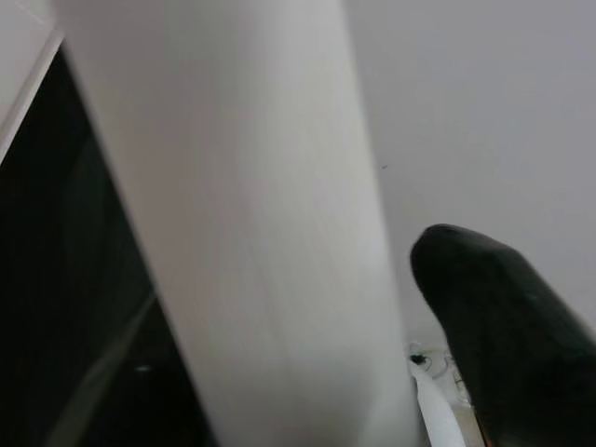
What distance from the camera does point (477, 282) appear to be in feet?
0.233

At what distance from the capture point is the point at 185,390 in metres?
0.062

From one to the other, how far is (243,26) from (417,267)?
0.073 m

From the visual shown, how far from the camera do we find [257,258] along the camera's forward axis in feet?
0.205

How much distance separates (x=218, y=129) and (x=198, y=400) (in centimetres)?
4.5

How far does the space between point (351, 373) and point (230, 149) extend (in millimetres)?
41

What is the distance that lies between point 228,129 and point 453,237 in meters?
0.058

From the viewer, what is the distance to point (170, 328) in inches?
2.54

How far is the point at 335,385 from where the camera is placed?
0.063 m

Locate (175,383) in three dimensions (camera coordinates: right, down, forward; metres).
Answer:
(-0.021, 0.027, 0.062)

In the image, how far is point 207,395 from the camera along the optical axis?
0.065m

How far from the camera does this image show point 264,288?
63 millimetres

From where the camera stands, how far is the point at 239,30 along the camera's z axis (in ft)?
0.285

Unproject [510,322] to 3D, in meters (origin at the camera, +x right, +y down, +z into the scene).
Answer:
(0.035, 0.017, 0.063)

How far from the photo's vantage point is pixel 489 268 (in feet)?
0.232

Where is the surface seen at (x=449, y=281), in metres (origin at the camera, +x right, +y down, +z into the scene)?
(0.031, 0.013, 0.079)
